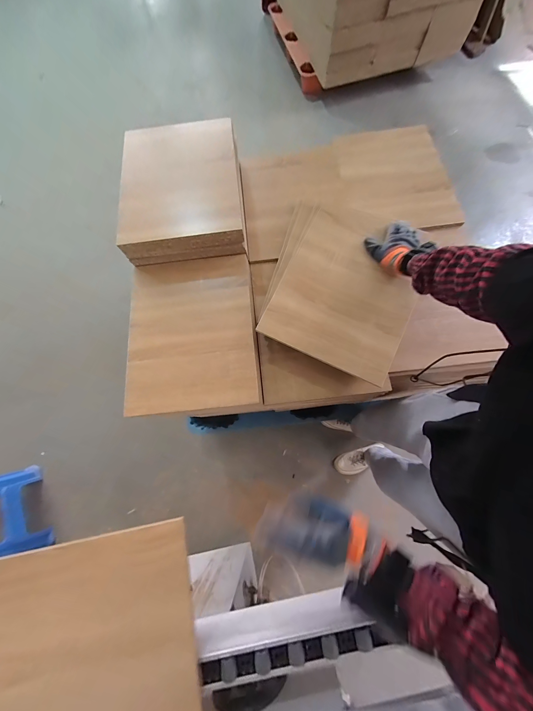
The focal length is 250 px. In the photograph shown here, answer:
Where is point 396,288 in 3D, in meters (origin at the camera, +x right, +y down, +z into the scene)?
(0.325, -0.168, 0.639)

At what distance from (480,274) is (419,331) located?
335 mm

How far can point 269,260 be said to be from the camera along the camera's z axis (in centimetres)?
75.7

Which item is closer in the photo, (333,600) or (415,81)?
(333,600)

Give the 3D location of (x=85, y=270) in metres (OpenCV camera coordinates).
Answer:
(-1.078, -0.504, 1.513)

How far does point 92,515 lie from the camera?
124.1cm

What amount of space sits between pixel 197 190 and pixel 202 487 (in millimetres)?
1169

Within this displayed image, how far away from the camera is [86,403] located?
1464mm

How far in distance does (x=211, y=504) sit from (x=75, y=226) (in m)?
1.674

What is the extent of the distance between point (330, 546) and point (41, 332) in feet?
5.897

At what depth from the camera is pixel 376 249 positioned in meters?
0.646

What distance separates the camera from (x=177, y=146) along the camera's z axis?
732 millimetres

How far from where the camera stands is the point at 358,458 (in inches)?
44.83

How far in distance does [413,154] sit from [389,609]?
1157 mm

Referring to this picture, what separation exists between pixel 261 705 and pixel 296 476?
2.689ft

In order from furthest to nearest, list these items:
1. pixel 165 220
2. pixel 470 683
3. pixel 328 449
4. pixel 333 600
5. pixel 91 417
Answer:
pixel 91 417 > pixel 328 449 > pixel 165 220 > pixel 333 600 > pixel 470 683

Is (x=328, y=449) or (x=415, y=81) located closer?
(x=328, y=449)

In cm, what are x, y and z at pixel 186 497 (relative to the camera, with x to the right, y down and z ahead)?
(-36.0, 64.3, 115.0)

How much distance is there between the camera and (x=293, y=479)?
3.954 ft

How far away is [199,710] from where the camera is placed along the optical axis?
1.125ft

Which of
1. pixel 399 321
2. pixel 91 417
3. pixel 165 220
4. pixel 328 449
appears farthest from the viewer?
pixel 91 417

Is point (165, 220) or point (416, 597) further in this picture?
point (165, 220)

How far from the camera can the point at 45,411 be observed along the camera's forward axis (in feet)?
4.486
